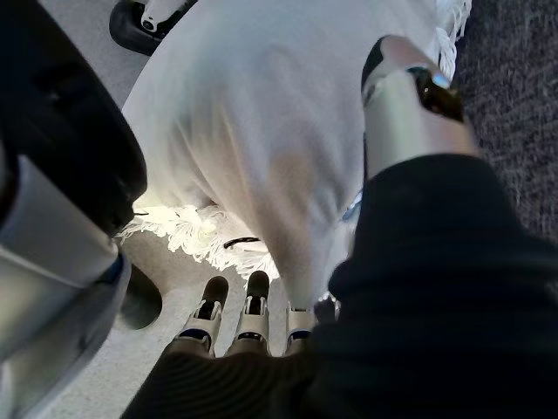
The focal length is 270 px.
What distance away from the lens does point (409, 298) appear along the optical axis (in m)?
0.047

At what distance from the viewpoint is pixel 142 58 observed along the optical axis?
0.376 m

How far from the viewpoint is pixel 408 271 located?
47 millimetres

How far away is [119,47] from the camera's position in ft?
1.213

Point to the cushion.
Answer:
(261, 113)

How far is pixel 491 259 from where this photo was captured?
0.043m

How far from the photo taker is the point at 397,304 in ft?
0.156

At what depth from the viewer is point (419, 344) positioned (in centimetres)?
4.4

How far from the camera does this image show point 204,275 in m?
0.344
